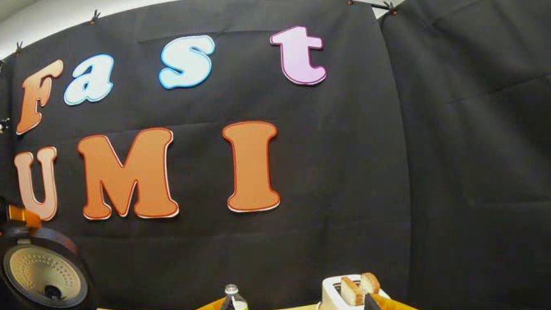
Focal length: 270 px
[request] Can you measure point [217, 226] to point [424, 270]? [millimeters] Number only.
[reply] 741
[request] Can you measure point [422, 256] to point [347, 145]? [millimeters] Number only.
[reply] 529
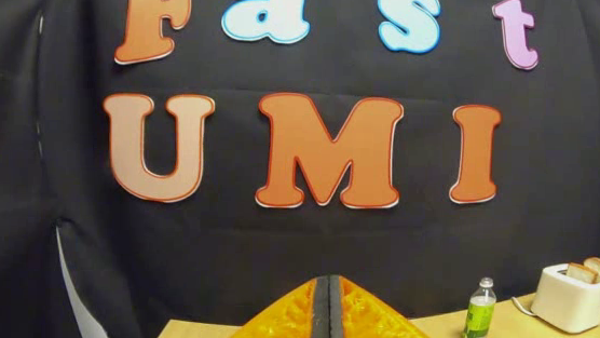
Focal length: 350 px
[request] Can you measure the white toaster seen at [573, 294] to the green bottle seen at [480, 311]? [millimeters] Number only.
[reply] 252
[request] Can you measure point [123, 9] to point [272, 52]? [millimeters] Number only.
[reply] 474
